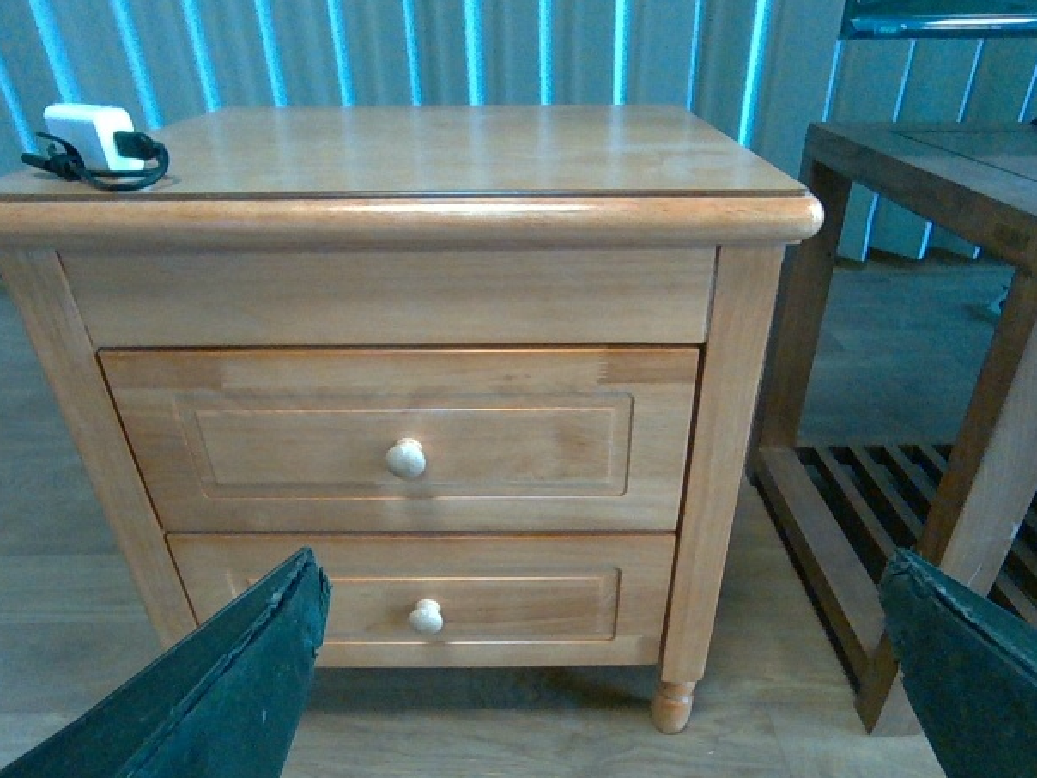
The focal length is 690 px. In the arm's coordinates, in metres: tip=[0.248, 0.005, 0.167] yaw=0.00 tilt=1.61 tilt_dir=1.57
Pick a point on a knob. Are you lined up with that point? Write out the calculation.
Knob: at (424, 619)
Where the gripper would land if it went straight down: below the image
Gap right in the image: about -0.097 m
Gap up in the image: about 0.303 m
Image right, in the arm's axes = (cos(yaw), sin(yaw)) = (cos(0.00), sin(0.00)) = (1.000, 0.000)
Image up, in the arm's axes = (-sin(yaw), cos(yaw)) = (0.000, 1.000)
Move = gap right * image right + gap up * image up = -0.097 * (1.000, 0.000) + 0.303 * (0.000, 1.000) = (-0.097, 0.303) m
New position = tip + move = (0.248, 0.005) + (-0.097, 0.303) = (0.151, 0.308) m
Distance to move = sqrt((-0.097)^2 + 0.303^2) = 0.318 m
Lined up (within 0.02 m)? 0.318 >= 0.02, so no
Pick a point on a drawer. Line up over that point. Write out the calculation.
Drawer: at (268, 438)
Where the gripper would land if it went straight down: below the image
Gap right in the image: about -0.185 m
Gap up in the image: about 0.307 m
Image right, in the arm's axes = (cos(yaw), sin(yaw)) = (cos(0.00), sin(0.00)) = (1.000, 0.000)
Image up, in the arm's axes = (-sin(yaw), cos(yaw)) = (0.000, 1.000)
Move = gap right * image right + gap up * image up = -0.185 * (1.000, 0.000) + 0.307 * (0.000, 1.000) = (-0.185, 0.307) m
New position = tip + move = (0.248, 0.005) + (-0.185, 0.307) = (0.063, 0.312) m
Distance to move = sqrt((-0.185)^2 + 0.307^2) = 0.358 m
Lined up already (within 0.02 m)? 0.358 >= 0.02, so no
